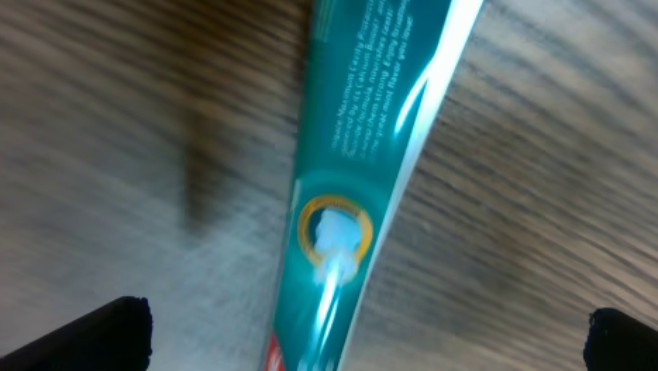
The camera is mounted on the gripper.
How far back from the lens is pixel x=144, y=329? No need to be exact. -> Pixel x=144, y=329 lies at roughly 10 cm from the camera.
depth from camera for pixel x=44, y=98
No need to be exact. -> The depth of pixel x=44, y=98 is 10 cm.
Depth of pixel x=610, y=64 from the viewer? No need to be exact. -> In this image, the depth of pixel x=610, y=64 is roughly 9 cm.
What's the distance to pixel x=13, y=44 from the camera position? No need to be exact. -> Along the camera's viewing axis, pixel x=13, y=44 is 9 cm out.
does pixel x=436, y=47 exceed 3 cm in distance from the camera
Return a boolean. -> true
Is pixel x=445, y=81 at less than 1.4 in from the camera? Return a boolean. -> false
